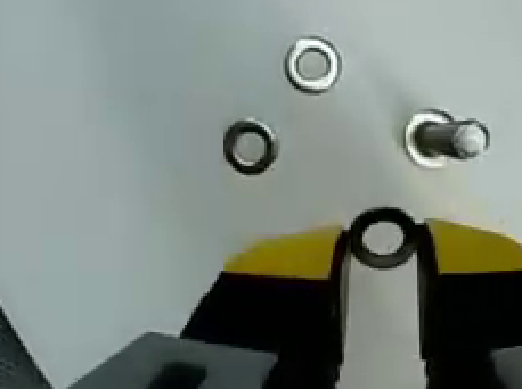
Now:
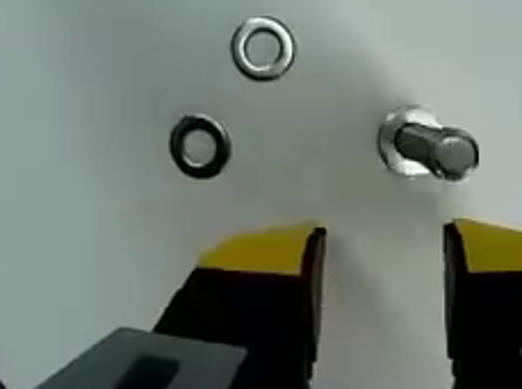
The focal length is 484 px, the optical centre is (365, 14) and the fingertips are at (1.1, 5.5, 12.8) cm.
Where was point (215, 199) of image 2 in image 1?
[262, 193]
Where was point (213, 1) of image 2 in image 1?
[267, 23]
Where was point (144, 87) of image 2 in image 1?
[198, 98]
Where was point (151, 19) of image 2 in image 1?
[211, 34]
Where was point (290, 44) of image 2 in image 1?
[336, 62]
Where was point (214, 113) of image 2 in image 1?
[265, 119]
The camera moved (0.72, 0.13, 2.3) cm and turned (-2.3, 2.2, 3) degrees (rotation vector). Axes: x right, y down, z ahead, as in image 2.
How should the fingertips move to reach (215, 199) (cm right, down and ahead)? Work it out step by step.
Same point in image 1: (262, 193)
Lens distortion: too large to triangulate
Depth ≈ 13.4 cm
Right of the camera ≈ -4.5 cm
Down from the camera ≈ 5.6 cm
From the fingertips = (right, down, depth) − fingertips = (-4.5, 5.6, 13.4) − (1.1, 5.5, 12.8) = (-5.6, 0.1, 0.6) cm
Between the fingers? no
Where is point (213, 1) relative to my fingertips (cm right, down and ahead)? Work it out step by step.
Same point in image 1: (267, 23)
Lens distortion: too large to triangulate
Depth ≈ 14.6 cm
Right of the camera ≈ -4.8 cm
Down from the camera ≈ -0.4 cm
From the fingertips = (right, down, depth) − fingertips = (-4.8, -0.4, 14.6) − (1.1, 5.5, 12.8) = (-5.9, -5.9, 1.8) cm
Between the fingers? no
